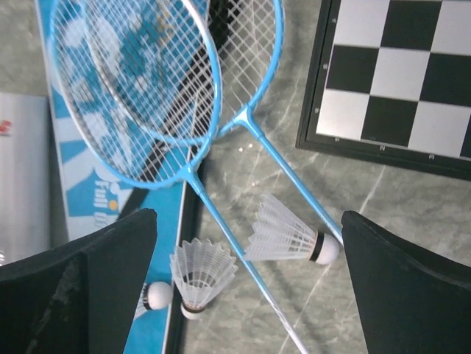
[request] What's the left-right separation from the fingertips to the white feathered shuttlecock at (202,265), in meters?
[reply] 0.054 to the left
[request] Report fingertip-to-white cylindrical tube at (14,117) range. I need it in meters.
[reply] 0.335
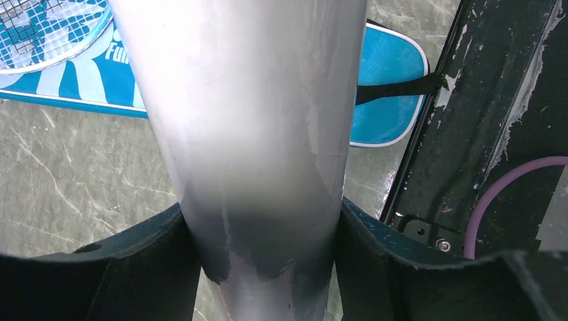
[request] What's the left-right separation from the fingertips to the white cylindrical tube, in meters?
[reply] 0.001 to the left
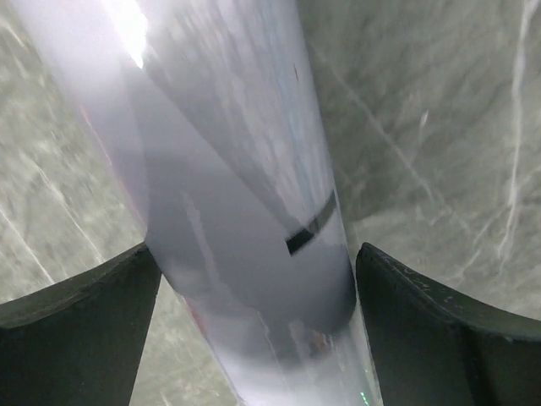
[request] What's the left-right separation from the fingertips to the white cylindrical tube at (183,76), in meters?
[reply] 0.016 to the left
